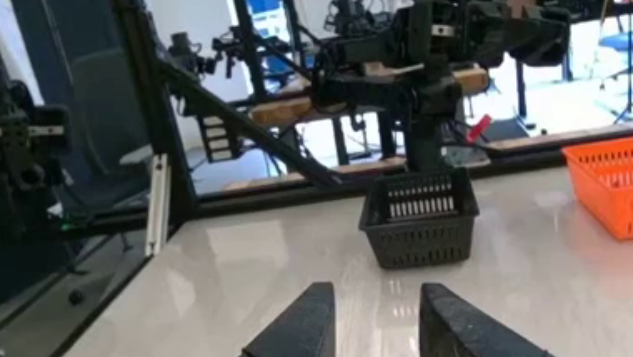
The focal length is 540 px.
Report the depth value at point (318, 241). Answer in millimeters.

710 millimeters

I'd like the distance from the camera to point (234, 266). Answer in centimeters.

68.6 centimeters

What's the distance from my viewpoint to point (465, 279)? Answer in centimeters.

52.3 centimeters

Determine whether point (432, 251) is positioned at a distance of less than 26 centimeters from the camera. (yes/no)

no

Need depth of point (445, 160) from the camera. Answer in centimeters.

81.7 centimeters

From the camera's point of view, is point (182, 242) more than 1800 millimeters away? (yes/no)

no

